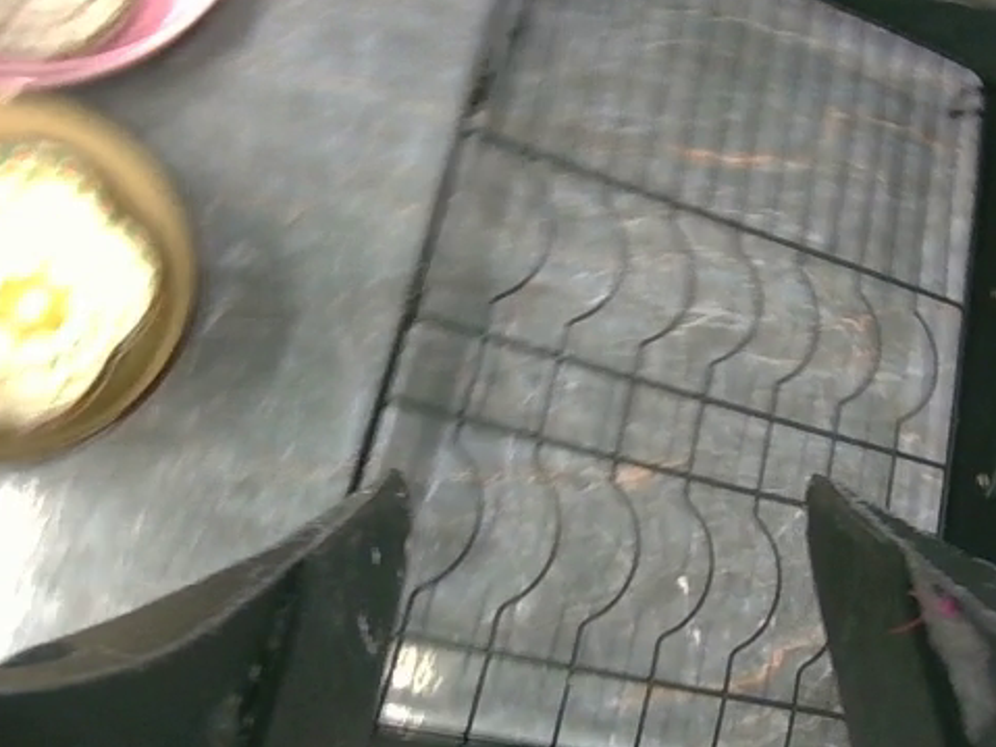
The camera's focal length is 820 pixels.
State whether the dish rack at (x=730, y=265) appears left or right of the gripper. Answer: I'd say right.
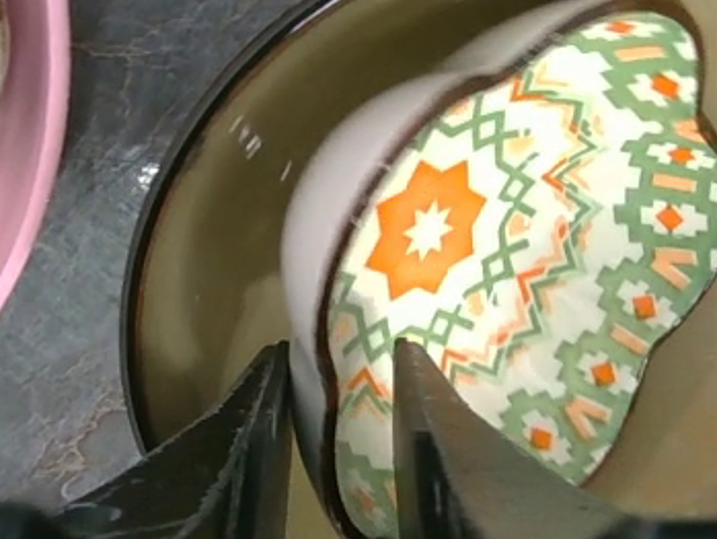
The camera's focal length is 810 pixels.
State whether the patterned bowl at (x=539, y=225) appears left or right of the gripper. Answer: I'd say right.
